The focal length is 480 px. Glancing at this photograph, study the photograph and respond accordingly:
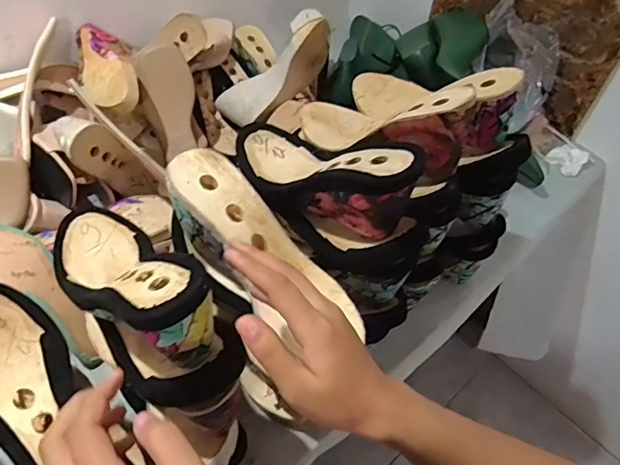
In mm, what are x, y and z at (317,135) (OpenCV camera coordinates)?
(9, -115, 575)

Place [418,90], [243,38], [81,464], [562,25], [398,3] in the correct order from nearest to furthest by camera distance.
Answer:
[81,464] < [418,90] < [562,25] < [243,38] < [398,3]

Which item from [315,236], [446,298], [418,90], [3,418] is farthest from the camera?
[446,298]

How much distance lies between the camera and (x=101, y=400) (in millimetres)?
260

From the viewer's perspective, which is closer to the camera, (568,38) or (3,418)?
(3,418)

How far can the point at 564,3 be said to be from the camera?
81.0 centimetres

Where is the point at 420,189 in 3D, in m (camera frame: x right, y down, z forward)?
(0.119, -0.046, 0.523)

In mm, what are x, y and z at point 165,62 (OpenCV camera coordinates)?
(-225, -264, 755)

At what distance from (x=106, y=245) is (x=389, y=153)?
11.02 inches

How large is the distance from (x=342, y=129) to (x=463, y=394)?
101.8 centimetres

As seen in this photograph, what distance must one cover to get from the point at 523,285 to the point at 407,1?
2.167 feet

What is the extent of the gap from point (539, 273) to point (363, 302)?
0.599 meters

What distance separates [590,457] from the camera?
4.160 ft

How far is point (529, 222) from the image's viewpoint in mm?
897

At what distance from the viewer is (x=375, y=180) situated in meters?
0.406

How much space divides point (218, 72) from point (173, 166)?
538 millimetres

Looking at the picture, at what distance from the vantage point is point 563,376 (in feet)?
4.007

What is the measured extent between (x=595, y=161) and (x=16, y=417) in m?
0.950

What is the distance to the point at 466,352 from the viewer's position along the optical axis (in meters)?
1.347

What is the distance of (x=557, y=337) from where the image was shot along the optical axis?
3.617ft

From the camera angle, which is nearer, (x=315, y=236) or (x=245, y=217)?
(x=245, y=217)

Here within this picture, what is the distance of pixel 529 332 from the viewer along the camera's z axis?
3.610ft

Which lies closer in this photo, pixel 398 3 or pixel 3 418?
pixel 3 418
